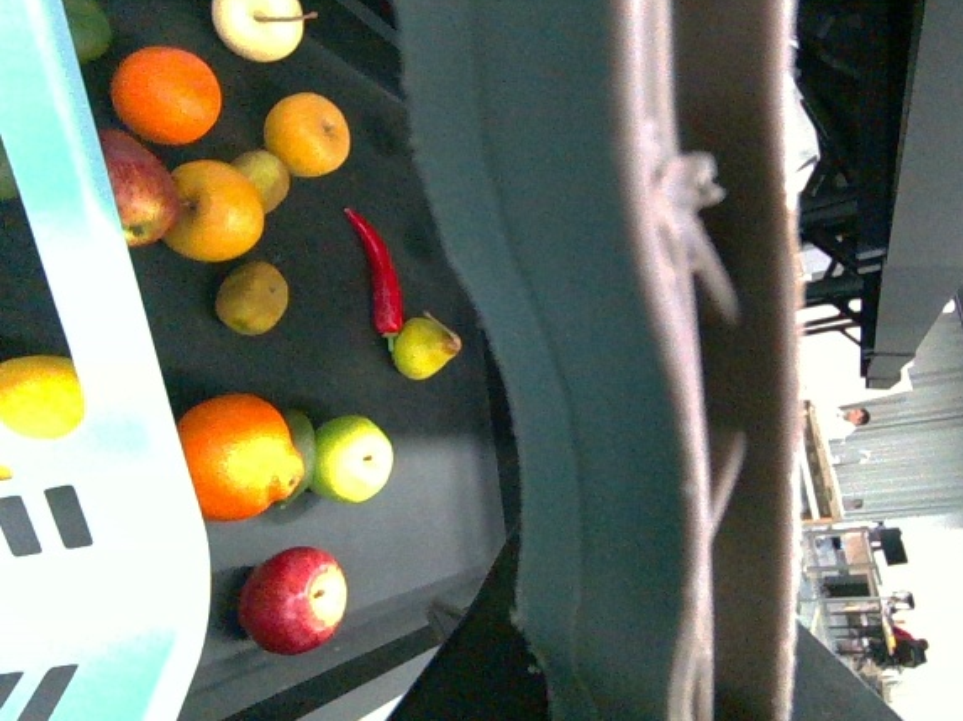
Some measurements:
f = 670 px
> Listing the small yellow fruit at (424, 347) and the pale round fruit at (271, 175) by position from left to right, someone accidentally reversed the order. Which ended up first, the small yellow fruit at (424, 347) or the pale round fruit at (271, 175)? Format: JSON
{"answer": "the small yellow fruit"}
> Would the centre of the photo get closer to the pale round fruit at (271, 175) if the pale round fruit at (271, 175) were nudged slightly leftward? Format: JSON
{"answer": "no"}
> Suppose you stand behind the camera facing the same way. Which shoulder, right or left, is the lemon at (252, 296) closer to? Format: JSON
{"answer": "left"}
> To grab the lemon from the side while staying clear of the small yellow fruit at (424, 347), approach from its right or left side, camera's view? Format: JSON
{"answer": "left"}
